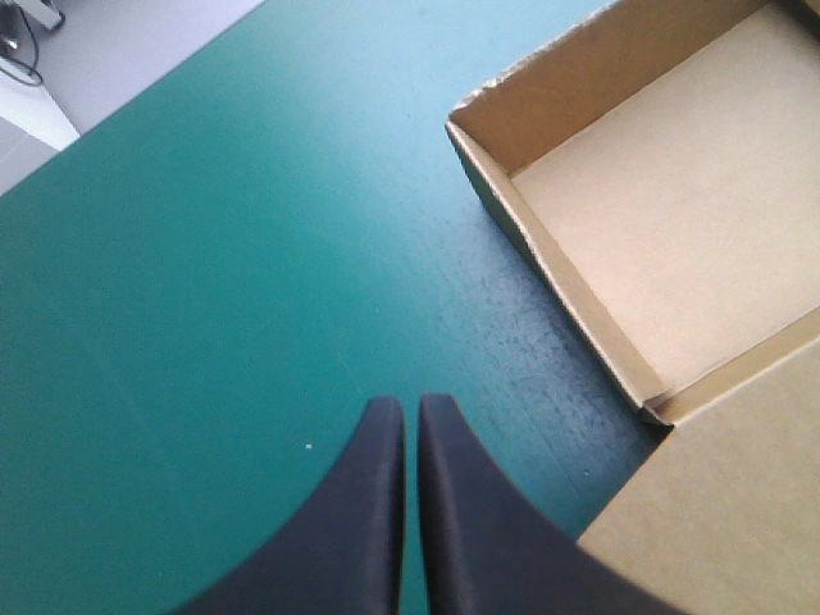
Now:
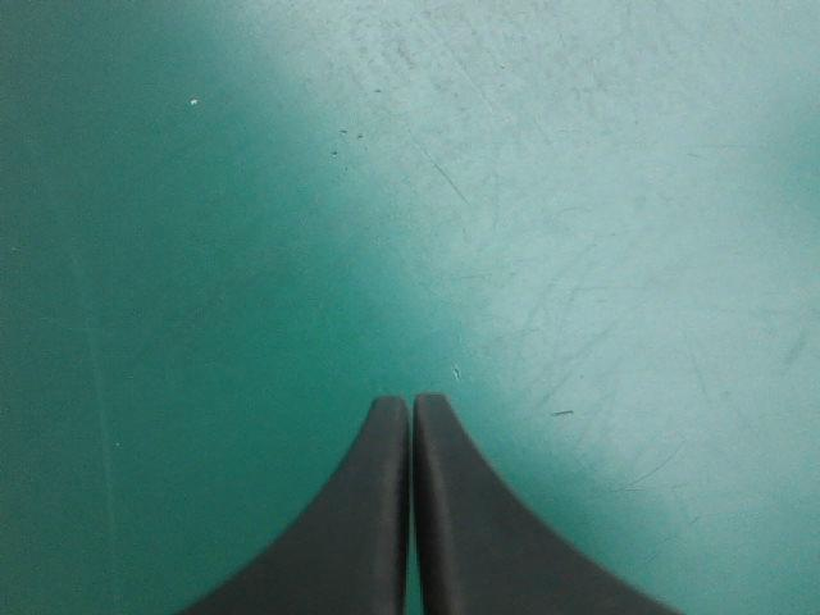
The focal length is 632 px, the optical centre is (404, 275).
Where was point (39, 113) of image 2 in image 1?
[173, 454]
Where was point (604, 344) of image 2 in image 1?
out of view
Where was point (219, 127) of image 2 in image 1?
hidden
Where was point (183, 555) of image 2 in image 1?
out of view
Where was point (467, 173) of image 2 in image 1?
hidden
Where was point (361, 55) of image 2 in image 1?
hidden
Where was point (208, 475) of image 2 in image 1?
out of view
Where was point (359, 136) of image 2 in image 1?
hidden
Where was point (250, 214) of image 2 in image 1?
hidden
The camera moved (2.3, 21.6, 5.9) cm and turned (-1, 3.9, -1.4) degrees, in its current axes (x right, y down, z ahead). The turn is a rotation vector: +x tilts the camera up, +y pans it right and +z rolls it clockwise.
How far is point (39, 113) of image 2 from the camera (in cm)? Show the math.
Same point in image 1: (173, 454)
Lens distortion: small
Without the rotation = (173, 454) rotated by (1, -3.9, 1.4) degrees = (120, 441)
Disparity in y = 441 - 113 = 328 px
Pixels from centre = 441 - 275 = 166 px
Depth = (focal length * move down - pixels from centre * move ahead) / disparity = (632 * 21.6 - 166 * 5.9) / 328 = (13651.2 - 979.4) / 328 = 12671.8 / 328 = 38.6 cm
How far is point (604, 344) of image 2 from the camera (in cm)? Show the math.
Same point in image 1: out of view, so can't triangulate
Estimated depth: about 28.1 cm
